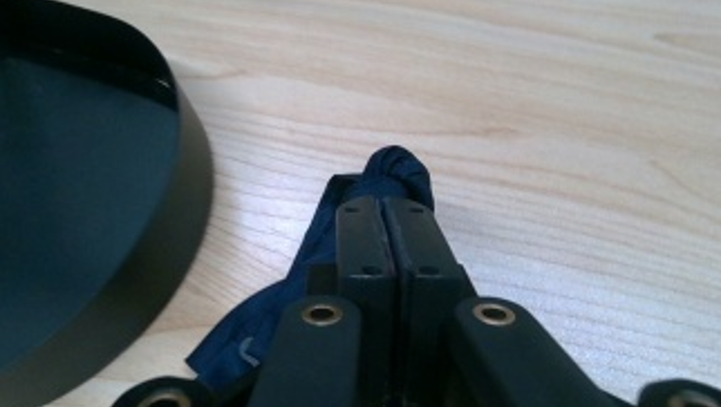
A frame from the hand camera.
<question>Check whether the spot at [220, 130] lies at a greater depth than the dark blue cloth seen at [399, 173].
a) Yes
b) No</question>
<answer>a) Yes</answer>
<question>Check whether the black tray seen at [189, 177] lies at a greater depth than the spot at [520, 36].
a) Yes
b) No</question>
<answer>b) No</answer>
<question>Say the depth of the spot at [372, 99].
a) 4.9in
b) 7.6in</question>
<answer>b) 7.6in</answer>
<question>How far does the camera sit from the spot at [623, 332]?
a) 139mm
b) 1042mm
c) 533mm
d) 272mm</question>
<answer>a) 139mm</answer>
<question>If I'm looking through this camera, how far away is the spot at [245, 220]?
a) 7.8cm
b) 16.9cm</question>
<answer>b) 16.9cm</answer>
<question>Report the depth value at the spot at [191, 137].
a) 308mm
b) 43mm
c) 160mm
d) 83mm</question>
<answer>c) 160mm</answer>
